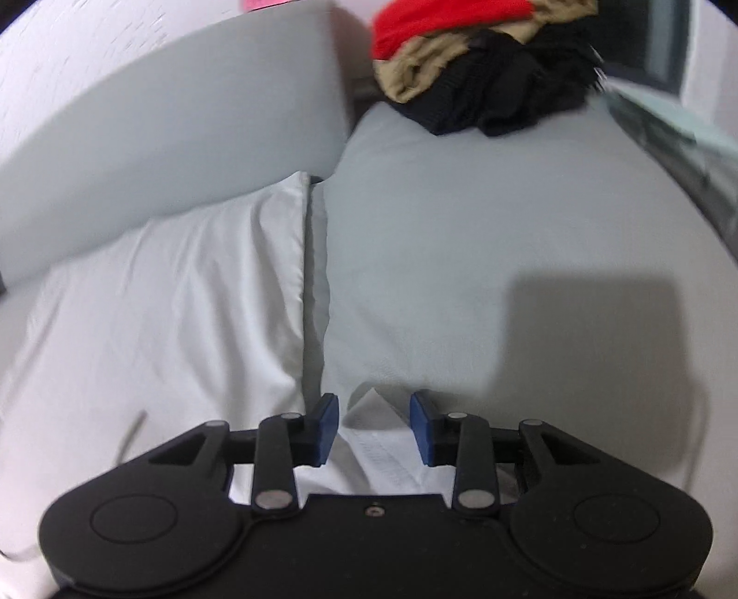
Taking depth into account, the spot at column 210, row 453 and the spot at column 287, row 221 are 26.5 cm apart.
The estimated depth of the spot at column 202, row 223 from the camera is 34.1 cm.
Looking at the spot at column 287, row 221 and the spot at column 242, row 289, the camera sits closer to the spot at column 242, row 289.
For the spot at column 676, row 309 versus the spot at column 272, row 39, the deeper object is the spot at column 272, row 39.
